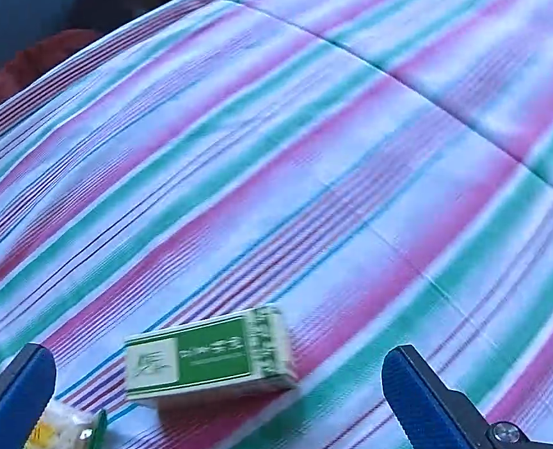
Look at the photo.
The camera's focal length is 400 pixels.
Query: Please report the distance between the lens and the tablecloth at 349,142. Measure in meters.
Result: 0.237 m
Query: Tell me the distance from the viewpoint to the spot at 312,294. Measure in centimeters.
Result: 19.3 cm
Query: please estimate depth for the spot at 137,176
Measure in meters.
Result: 0.260 m
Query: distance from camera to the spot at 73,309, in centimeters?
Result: 21.5 cm
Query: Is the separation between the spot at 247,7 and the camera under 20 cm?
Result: no
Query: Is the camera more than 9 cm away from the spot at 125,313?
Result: yes
